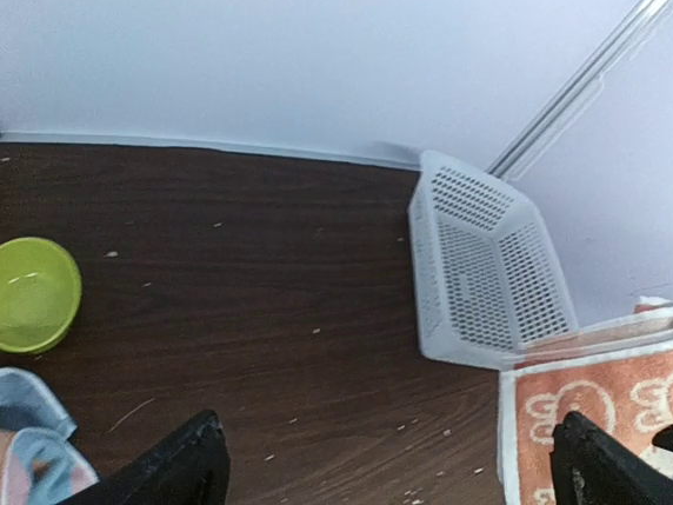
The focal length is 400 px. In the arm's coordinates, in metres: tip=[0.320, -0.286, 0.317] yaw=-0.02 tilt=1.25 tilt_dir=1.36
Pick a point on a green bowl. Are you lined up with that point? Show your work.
Green bowl: pixel (45, 311)
Spot straight below the gripper: (222, 497)
Offset right in the picture ≈ -0.216 m
Offset up in the picture ≈ 0.113 m
Picture right, in the arm's axes = (cos(yaw), sin(yaw)) = (cos(-0.02), sin(-0.02)) = (1.000, -0.020)
Picture up, in the arm's axes = (-sin(yaw), cos(yaw)) = (0.020, 1.000)
Move = offset right * picture right + offset up * picture up = -0.216 * (1.000, -0.020) + 0.113 * (0.020, 1.000) = (-0.214, 0.117) m
Goal = tip + move = (0.320, -0.286) + (-0.214, 0.117) = (0.106, -0.169) m
Length of the move = sqrt((-0.214)^2 + 0.117^2) = 0.244 m
Lined up (within 0.02 m)? 0.244 >= 0.02, so no
